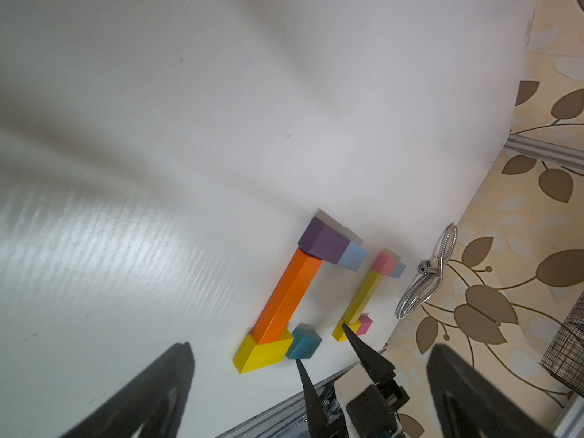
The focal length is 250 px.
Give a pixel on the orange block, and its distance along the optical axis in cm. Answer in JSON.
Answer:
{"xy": [288, 296], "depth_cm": 22.7}

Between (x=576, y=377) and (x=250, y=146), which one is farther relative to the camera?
(x=576, y=377)

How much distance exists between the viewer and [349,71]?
0.569 feet

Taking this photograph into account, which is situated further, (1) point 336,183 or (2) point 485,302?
(2) point 485,302

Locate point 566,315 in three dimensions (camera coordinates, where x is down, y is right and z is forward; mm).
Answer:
(228, 692, 559)

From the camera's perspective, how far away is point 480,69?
1.060 ft

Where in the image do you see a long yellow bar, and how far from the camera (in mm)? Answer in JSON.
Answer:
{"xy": [364, 296], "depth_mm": 369}

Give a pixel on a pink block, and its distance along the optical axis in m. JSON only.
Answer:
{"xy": [384, 261], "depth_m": 0.366}

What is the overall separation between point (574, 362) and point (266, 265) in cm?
79.4

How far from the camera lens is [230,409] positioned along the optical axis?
0.276m

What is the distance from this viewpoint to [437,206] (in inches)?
18.57

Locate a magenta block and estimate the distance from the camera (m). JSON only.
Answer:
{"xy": [365, 323], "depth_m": 0.434}

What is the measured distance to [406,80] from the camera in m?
0.221

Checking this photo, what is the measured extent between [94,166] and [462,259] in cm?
88.2

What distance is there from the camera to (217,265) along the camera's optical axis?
17.4 cm

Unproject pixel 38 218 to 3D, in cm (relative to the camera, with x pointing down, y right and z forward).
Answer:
(0.0, -10.0, 10.6)

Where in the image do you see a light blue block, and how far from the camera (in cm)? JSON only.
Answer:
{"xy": [354, 256], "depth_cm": 27.9}

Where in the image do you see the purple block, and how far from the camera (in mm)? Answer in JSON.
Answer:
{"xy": [324, 238], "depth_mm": 221}

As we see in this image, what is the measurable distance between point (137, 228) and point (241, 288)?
3.64 inches

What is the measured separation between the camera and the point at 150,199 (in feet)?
0.421

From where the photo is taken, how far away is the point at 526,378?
0.580 meters

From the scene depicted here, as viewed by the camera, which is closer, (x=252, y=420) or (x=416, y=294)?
(x=252, y=420)

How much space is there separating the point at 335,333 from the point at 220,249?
284 mm
